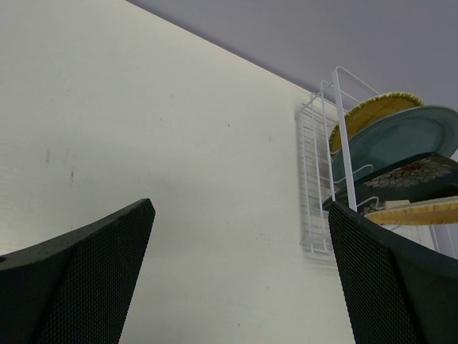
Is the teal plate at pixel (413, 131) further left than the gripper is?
no
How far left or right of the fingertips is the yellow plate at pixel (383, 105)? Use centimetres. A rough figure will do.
right by 22 cm
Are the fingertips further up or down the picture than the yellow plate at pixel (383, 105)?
down
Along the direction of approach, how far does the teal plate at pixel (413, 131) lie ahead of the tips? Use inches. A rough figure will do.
11 in
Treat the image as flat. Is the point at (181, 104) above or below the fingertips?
above
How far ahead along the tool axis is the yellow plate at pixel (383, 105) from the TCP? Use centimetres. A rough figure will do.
32 cm
